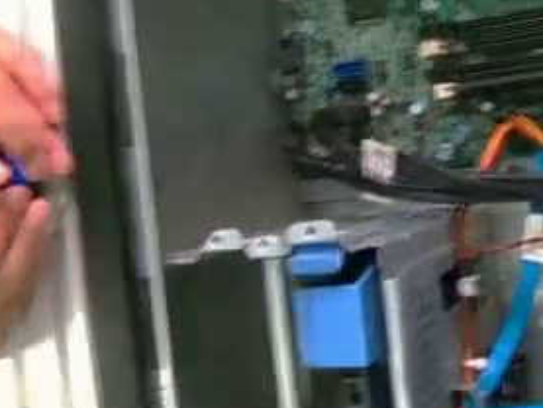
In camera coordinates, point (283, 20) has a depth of 39 centimetres.
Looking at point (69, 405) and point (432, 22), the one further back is point (69, 405).
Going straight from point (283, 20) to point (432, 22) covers 7 centimetres.
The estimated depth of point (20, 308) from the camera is 52 centimetres.
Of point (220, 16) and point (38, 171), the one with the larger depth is point (38, 171).
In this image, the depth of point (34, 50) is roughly 50 centimetres.
